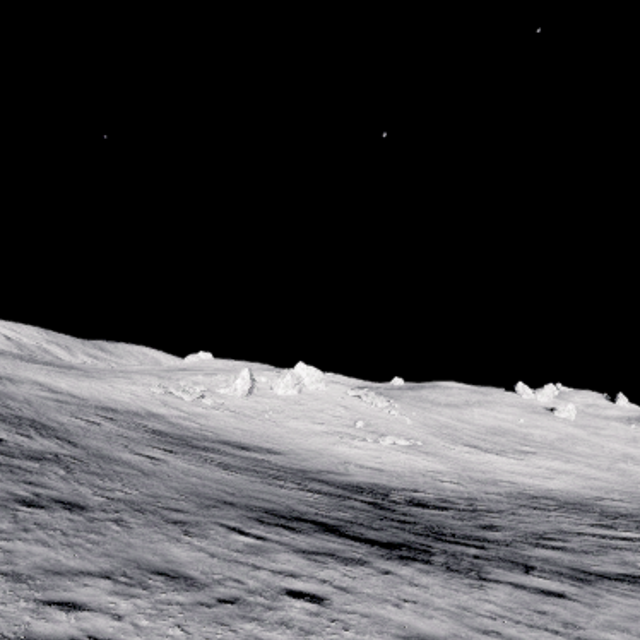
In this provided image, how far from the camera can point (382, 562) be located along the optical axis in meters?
12.1

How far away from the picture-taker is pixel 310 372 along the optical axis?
51110mm

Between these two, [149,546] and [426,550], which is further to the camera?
[426,550]

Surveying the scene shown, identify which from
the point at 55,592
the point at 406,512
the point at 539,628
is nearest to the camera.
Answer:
the point at 55,592

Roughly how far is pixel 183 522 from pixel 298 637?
539 cm

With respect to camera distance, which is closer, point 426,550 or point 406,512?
point 426,550

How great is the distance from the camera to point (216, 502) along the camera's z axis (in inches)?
585

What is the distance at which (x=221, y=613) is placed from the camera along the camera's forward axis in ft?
26.0

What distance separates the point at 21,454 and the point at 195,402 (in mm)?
25941

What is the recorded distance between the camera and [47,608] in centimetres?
721

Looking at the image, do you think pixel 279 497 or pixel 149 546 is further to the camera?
pixel 279 497

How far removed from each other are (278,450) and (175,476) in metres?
15.4

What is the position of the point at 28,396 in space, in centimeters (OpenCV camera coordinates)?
(-1510, 432, 2991)

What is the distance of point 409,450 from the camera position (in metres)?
39.3

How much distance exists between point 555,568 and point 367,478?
47.1 feet

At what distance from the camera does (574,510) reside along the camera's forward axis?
1054 inches

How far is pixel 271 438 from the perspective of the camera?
35503 mm

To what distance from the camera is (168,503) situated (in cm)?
1359

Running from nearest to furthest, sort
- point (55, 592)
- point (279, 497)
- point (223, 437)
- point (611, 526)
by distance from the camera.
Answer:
point (55, 592)
point (279, 497)
point (611, 526)
point (223, 437)

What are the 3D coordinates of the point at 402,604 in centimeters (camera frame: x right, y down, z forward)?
(155, 536, 954)

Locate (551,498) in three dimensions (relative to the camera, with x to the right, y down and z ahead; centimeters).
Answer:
(1375, 1075, 3021)

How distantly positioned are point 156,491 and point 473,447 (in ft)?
120

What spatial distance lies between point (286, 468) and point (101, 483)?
43.7ft
